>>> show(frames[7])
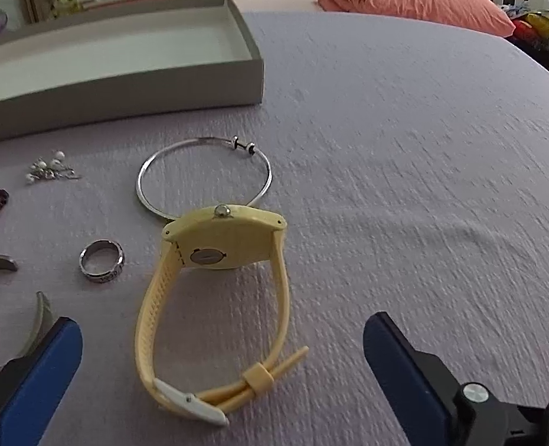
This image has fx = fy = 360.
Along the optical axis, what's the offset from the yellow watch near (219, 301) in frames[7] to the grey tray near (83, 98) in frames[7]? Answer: Relative to the yellow watch near (219, 301) in frames[7], the grey tray near (83, 98) in frames[7] is further back by 60 millimeters.
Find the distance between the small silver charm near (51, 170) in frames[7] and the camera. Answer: The depth of the small silver charm near (51, 170) in frames[7] is 191 millimeters.
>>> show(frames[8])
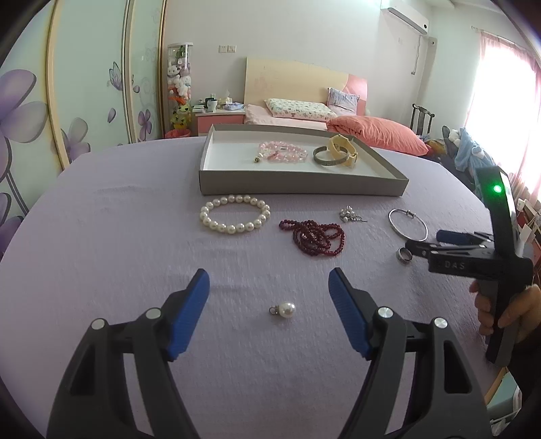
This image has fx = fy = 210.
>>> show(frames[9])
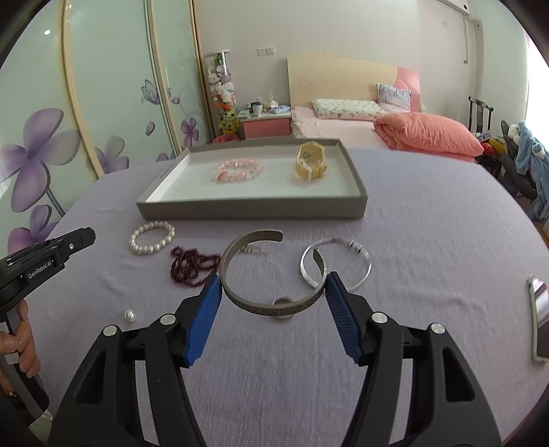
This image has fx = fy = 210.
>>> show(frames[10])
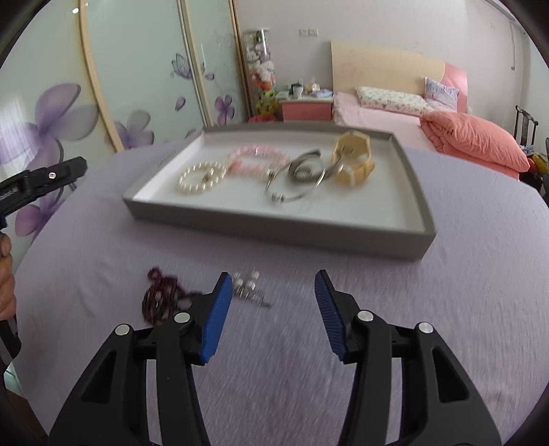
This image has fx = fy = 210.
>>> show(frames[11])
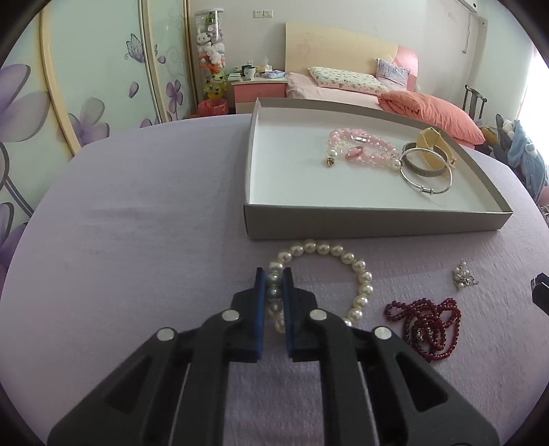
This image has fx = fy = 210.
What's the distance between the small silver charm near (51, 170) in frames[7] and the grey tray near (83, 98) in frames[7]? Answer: Measured point to point, the small silver charm near (51, 170) in frames[7] and the grey tray near (83, 98) in frames[7] are 54 millimeters apart.
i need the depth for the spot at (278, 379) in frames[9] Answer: Judging by eye, the spot at (278, 379) in frames[9] is 132 millimeters from the camera.
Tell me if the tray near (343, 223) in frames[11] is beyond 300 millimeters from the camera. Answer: no
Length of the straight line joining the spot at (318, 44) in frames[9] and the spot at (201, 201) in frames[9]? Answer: The distance from the spot at (318, 44) in frames[9] to the spot at (201, 201) in frames[9] is 2214 millimeters.
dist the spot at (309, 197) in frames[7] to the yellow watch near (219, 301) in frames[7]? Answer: The yellow watch near (219, 301) in frames[7] lies at a distance from the spot at (309, 197) in frames[7] of about 75 millimeters.
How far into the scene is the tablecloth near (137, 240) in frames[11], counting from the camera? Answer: The tablecloth near (137, 240) in frames[11] sits 145 millimeters from the camera.
